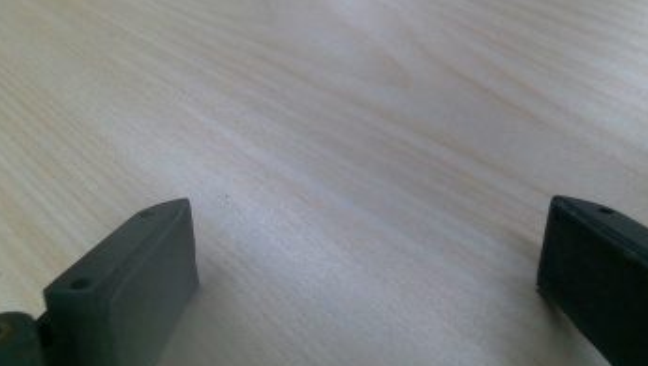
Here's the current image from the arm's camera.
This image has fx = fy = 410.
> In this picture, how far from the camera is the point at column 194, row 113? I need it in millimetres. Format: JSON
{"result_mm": 129}
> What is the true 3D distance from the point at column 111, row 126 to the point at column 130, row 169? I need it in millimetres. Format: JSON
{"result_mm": 19}
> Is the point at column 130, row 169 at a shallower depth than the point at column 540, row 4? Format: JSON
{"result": true}
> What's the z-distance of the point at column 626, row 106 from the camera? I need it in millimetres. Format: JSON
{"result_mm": 123}
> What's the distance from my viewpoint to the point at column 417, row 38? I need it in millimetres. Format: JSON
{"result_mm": 141}
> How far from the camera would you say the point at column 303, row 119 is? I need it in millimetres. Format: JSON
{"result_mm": 126}
